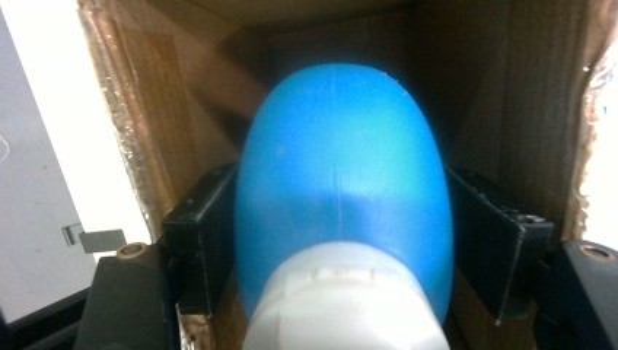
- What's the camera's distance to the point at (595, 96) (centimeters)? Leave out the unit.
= 6
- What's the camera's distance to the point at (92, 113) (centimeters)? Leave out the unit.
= 26
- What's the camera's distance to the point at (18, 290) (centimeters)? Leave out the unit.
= 116
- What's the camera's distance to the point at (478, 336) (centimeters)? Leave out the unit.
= 10
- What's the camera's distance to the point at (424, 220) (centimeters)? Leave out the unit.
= 7
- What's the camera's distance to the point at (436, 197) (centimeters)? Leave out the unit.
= 8
